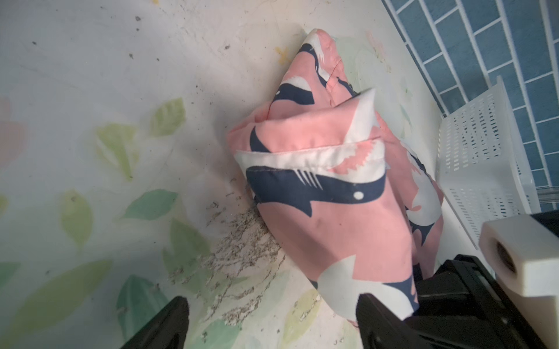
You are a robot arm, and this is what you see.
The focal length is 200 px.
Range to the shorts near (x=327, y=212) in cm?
10.6 centimetres
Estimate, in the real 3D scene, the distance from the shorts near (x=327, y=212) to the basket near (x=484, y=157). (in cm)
40.0 centimetres
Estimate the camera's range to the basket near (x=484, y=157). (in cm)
33.0 centimetres
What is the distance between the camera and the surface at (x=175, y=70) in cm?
13.4 centimetres
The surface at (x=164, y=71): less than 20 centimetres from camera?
yes
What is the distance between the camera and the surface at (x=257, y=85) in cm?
17.2 centimetres
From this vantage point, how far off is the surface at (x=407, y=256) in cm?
11.0 centimetres
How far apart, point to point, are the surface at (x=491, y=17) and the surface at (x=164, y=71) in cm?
55.8 centimetres
